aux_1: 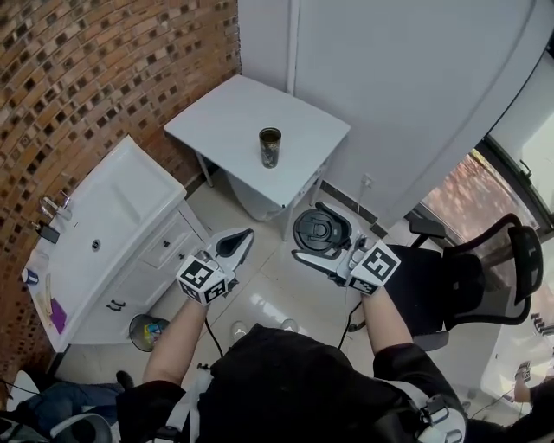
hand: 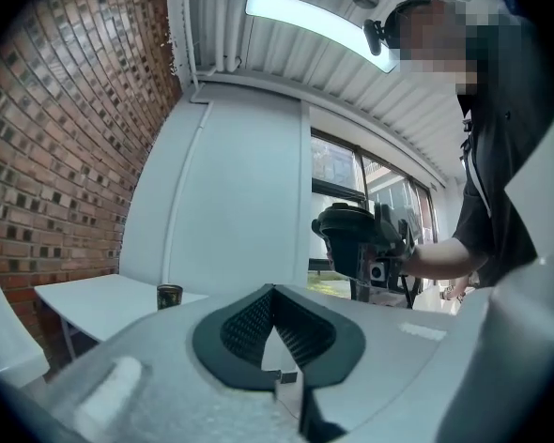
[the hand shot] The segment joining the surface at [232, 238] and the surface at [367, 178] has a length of 2008 millimeters.
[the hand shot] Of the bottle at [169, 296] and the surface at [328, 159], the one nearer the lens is the bottle at [169, 296].
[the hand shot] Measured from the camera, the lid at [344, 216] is 171 millimeters away.
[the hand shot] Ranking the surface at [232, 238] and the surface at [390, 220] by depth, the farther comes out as the surface at [232, 238].
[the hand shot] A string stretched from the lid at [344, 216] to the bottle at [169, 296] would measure 487 millimeters.
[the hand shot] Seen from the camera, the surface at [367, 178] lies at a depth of 1832 millimeters.
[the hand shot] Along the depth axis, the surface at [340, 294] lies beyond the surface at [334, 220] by 1223 millimeters.
